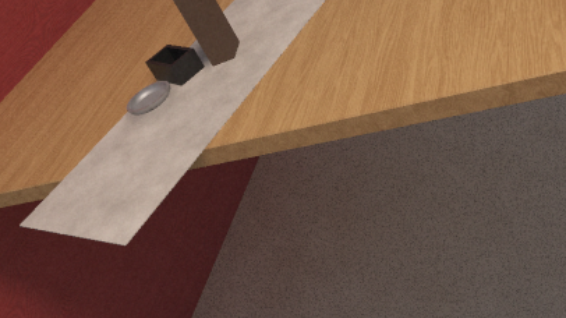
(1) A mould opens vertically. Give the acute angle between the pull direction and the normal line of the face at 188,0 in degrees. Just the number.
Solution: 90
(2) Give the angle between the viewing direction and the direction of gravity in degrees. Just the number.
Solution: 58
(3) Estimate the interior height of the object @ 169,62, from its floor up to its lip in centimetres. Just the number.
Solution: 2.8
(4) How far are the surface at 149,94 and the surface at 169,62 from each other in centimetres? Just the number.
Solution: 7.1
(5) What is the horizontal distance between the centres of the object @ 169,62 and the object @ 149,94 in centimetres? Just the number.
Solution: 7.0
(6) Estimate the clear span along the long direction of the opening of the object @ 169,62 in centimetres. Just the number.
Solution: 7.1
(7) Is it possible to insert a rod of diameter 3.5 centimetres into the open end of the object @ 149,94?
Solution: Yep
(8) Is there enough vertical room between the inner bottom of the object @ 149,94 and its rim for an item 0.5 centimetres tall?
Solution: Yep
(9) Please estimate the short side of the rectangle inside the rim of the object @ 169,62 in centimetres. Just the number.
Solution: 3.4
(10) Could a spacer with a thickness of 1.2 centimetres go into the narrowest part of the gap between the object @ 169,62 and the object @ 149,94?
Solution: Nope
